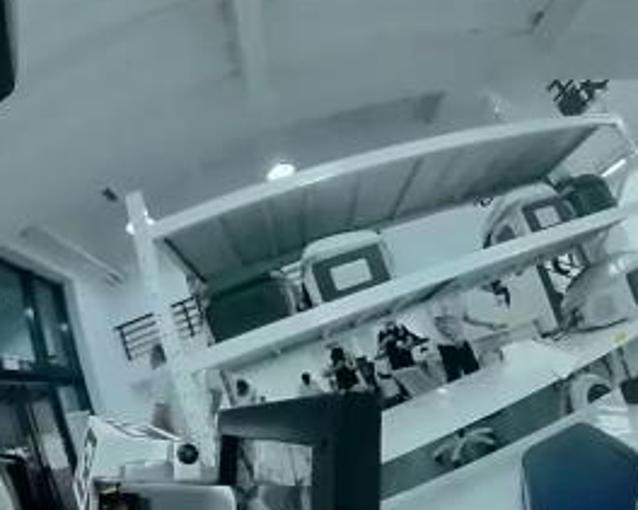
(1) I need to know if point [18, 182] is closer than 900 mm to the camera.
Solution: No.
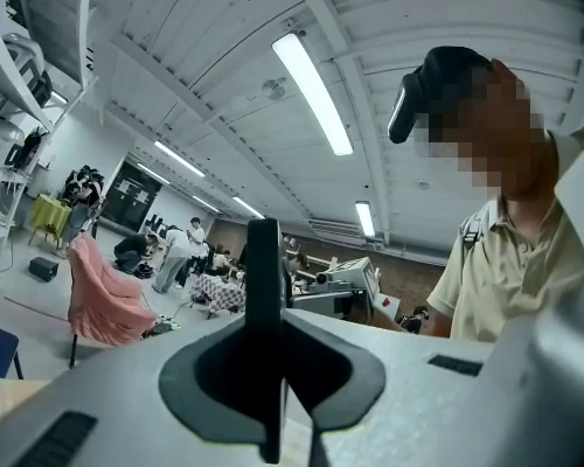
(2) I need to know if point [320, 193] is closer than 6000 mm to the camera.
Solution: Yes.
